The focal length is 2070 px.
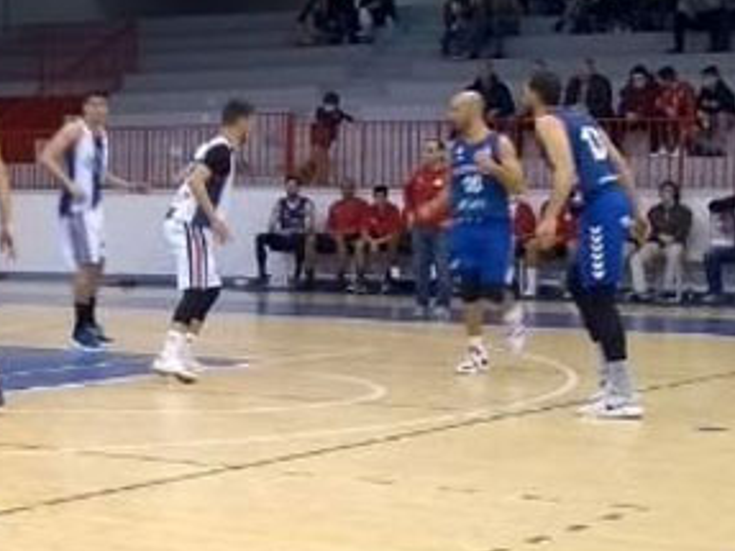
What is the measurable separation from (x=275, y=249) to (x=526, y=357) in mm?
12757

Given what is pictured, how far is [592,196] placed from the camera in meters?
12.4

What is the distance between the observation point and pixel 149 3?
128 ft

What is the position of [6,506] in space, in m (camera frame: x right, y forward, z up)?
(-1.50, 8.57, -0.96)

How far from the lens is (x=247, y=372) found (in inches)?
587

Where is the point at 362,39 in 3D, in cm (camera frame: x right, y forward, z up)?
(-8, 3546, 405)

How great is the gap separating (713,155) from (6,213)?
17.2 meters

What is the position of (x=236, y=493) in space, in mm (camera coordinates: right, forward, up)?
(-570, 9044, -946)

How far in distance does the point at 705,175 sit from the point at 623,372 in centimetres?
1586

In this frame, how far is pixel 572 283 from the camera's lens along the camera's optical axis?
12.5m

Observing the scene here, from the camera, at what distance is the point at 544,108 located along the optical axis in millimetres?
12386

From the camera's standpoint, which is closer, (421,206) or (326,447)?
(326,447)

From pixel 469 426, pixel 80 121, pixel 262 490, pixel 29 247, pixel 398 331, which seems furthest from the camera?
pixel 29 247

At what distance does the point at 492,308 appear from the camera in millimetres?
23867

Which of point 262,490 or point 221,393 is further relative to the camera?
point 221,393

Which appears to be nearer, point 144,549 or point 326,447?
point 144,549

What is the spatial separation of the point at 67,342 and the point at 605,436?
7.38 m

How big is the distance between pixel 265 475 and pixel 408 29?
2700cm

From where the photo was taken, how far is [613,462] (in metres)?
10.2

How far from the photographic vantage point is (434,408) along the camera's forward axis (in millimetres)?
12659

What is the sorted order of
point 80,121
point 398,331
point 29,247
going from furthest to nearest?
point 29,247, point 398,331, point 80,121

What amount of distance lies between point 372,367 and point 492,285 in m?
1.15

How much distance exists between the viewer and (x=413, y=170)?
29570mm
